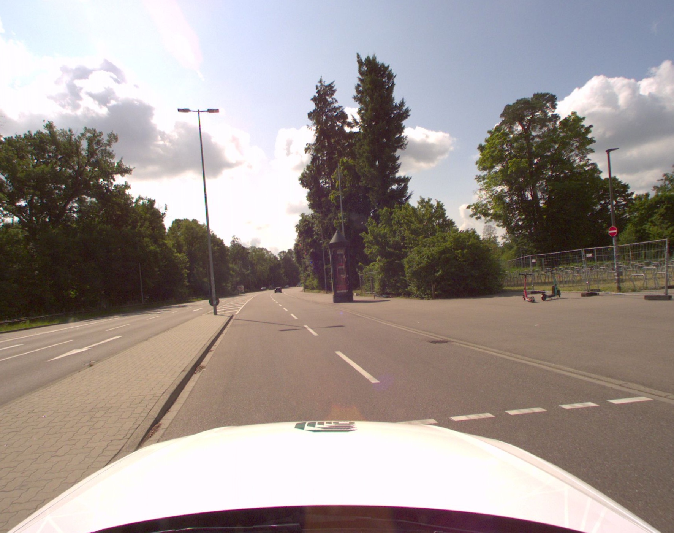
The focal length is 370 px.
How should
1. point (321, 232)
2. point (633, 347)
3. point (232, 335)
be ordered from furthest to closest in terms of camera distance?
1. point (321, 232)
2. point (232, 335)
3. point (633, 347)

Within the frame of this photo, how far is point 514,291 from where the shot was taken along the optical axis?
73.9 ft

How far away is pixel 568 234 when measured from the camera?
4293cm

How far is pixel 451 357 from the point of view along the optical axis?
752 cm

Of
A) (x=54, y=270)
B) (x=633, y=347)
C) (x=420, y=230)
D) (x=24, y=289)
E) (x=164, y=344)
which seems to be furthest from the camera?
(x=54, y=270)

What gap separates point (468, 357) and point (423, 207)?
20.3 m

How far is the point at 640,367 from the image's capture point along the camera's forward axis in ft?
19.2

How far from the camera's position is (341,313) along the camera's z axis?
19.1 meters

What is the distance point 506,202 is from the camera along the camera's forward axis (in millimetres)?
43834

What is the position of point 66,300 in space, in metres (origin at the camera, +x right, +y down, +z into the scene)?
(-29.93, 3.73, 39.17)

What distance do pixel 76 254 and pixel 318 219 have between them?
31619 mm

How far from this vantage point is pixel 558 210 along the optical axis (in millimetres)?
42055

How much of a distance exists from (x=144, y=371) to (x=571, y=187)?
45327 mm

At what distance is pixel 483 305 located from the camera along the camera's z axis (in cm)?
1658

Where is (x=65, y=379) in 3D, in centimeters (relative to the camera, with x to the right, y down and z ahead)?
(-485, 199, 628)

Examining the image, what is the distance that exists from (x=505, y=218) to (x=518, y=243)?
4080 mm

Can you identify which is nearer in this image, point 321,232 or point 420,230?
point 420,230

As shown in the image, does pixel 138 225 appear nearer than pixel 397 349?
No

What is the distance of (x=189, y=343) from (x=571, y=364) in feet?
29.1

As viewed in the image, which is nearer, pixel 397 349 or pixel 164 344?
pixel 397 349

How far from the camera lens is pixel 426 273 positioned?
2307cm

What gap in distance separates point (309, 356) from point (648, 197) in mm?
97722

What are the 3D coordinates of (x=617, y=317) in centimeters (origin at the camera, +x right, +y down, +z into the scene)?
(762, 139, 1037)
